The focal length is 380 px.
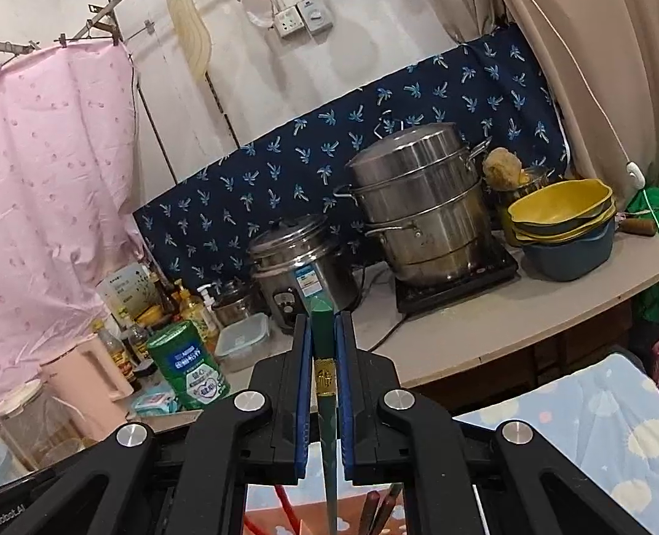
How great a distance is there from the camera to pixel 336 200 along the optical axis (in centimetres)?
114.0

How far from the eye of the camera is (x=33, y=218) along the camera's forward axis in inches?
33.15

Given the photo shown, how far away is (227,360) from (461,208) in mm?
645

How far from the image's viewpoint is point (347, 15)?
104.1cm

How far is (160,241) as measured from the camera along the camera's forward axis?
128.6cm

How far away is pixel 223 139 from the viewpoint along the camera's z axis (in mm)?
1227

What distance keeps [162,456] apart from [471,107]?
113.6 centimetres

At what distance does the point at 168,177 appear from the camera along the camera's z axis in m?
1.294

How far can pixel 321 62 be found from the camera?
1.105 meters

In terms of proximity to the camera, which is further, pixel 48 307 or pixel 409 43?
pixel 409 43

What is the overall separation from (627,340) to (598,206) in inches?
14.28

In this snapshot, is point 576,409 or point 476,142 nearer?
point 576,409

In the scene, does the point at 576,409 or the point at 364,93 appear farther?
the point at 364,93

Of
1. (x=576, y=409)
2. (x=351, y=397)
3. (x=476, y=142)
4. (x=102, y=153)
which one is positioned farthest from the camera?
(x=102, y=153)

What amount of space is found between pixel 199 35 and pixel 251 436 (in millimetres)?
1102

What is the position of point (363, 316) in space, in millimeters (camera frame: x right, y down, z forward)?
(83, 123, 943)

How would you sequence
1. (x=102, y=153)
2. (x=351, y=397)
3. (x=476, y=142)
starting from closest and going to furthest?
(x=351, y=397)
(x=476, y=142)
(x=102, y=153)

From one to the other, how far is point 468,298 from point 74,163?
1.182 metres

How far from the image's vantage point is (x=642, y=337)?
65.8 cm

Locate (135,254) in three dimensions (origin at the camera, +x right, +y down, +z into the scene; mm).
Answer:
(-712, -36, 1275)

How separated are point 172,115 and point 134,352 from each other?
0.833 metres

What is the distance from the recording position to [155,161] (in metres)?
1.281

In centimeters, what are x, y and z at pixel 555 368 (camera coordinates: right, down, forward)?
(50.3, 23.7, 72.7)
